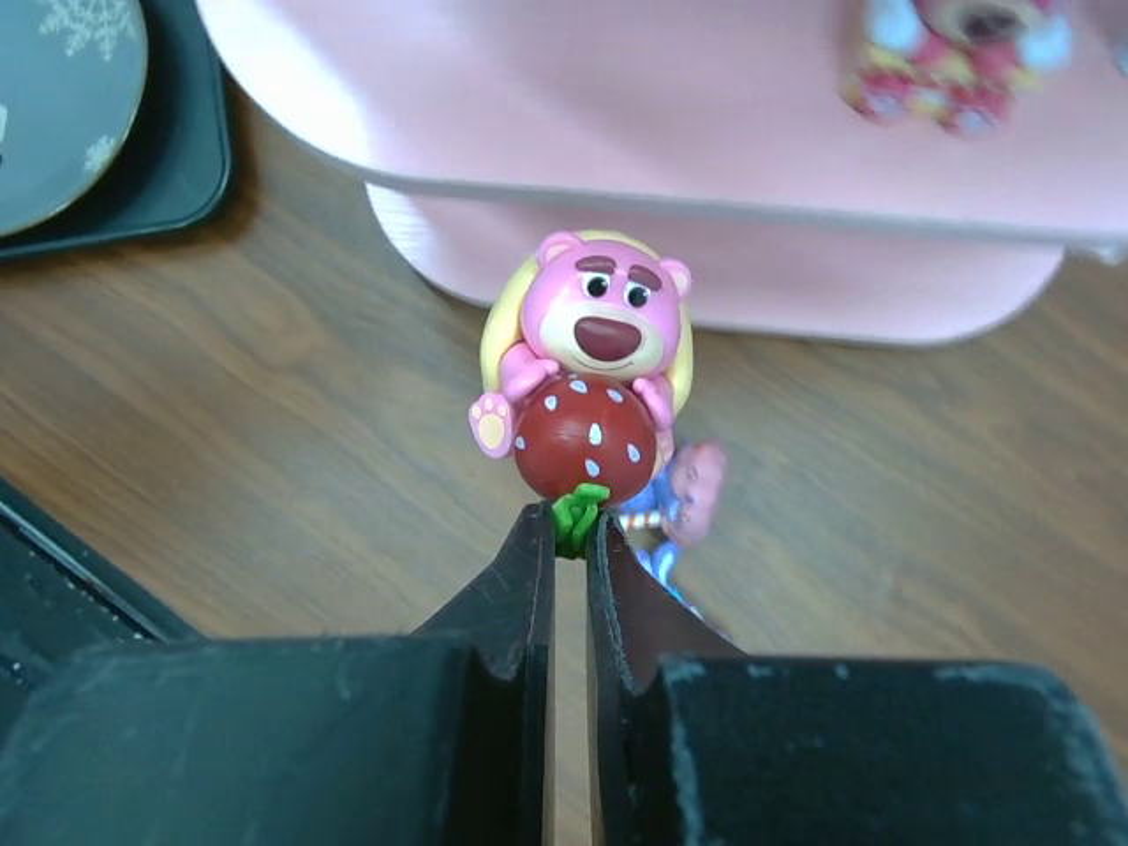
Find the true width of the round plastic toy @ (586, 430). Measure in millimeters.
29 mm
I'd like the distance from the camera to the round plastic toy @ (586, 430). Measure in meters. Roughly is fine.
0.14 m
